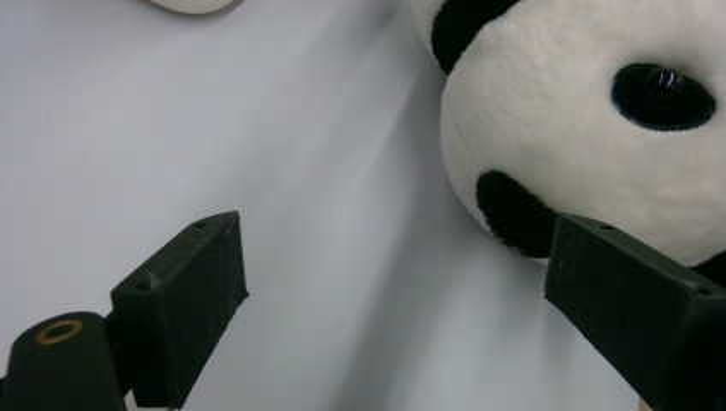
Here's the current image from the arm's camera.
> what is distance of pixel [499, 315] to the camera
17.8 cm
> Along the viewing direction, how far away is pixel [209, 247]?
8.1 cm
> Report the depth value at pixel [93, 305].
15.8 cm
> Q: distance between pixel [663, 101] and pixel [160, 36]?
25.0 cm
